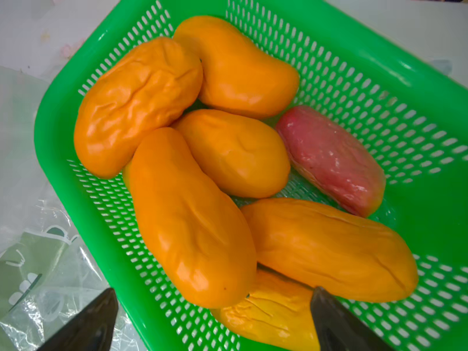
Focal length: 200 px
Prompt: To centre the pink-red fruit at 329,158 in view, should the wrist camera pan right or left?
Response: Right

Prompt: After a vertical cut through the gripper's center, which piece, left or right, should I keep to get rid of the pink-red fruit at 329,158?
Response: Left

